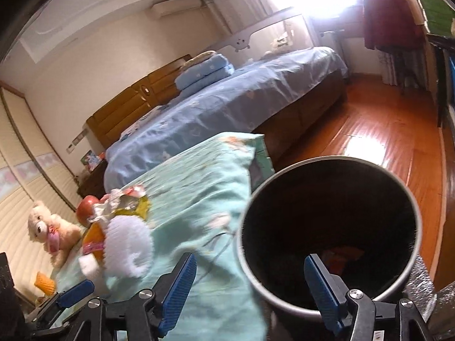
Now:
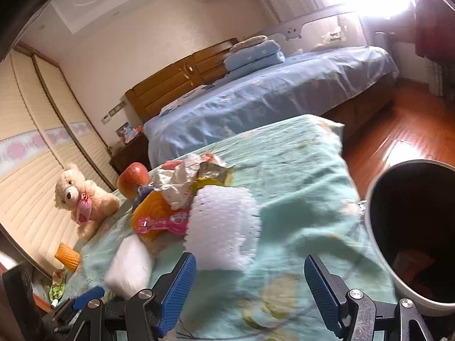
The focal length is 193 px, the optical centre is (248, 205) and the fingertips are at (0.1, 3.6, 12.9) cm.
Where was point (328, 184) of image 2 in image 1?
[205, 202]
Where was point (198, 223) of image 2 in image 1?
[107, 244]
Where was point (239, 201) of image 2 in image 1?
[129, 226]
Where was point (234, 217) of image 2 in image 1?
[125, 238]
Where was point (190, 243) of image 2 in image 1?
[106, 259]
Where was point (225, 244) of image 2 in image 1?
[121, 258]
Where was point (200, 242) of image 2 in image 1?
[109, 258]
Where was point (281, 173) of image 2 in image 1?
[180, 196]
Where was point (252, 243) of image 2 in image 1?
[147, 256]
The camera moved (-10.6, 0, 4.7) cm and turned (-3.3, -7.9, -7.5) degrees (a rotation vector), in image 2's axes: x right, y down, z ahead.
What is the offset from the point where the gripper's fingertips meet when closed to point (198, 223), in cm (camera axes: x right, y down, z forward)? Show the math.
Match in image 1: (107, 244)
Lens distortion: too large to triangulate
Depth ~ 17.0 cm
Right of the camera = (x - centre x) * depth / focal length = (198 - 248) * 17.0 / 193 = -4.4 cm
Down from the camera = (y - centre y) * depth / focal length = (223 - 205) * 17.0 / 193 = 1.6 cm
From the fingertips = (right, down, depth) - fingertips = (-4.4, 1.6, 17.0) - (0.1, 3.6, 12.9) = (-4.5, -2.0, 4.1) cm
Between the fingers? no
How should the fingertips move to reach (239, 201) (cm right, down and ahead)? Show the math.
Match in image 1: (129, 226)
Lens distortion: too large to triangulate
Depth ~ 16.8 cm
Right of the camera = (x - centre x) * depth / focal length = (239 - 248) * 16.8 / 193 = -0.8 cm
Down from the camera = (y - centre y) * depth / focal length = (201 - 205) * 16.8 / 193 = -0.3 cm
From the fingertips = (right, down, depth) - fingertips = (-0.8, -0.3, 16.8) - (0.1, 3.6, 12.9) = (-0.9, -3.9, 3.9) cm
Between the fingers? no
